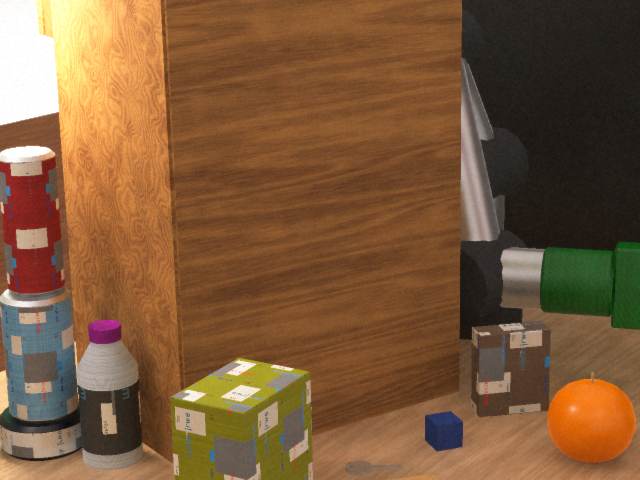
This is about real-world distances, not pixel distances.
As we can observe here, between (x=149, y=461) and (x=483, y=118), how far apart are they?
0.565 meters

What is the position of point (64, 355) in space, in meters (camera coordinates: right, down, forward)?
(-0.241, 0.109, 1.323)

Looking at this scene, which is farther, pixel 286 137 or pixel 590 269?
pixel 590 269

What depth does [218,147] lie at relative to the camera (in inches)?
48.88

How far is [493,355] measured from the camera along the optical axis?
4.570 ft

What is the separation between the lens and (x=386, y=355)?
1408 mm

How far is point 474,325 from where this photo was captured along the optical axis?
161.7cm

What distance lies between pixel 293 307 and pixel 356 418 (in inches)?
5.92

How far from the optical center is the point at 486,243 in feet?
4.914

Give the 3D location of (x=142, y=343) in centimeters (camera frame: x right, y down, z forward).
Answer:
(-16.8, 9.8, 132.9)

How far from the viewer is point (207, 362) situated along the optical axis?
1.285 meters

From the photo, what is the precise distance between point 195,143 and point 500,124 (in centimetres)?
79.4

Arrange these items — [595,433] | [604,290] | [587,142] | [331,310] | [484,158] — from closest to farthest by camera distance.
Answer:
[595,433], [331,310], [604,290], [484,158], [587,142]

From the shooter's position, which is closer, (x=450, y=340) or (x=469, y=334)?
(x=450, y=340)

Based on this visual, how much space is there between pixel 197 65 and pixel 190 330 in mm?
239

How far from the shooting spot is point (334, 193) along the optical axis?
132.6 cm

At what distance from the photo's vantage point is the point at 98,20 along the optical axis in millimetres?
1286
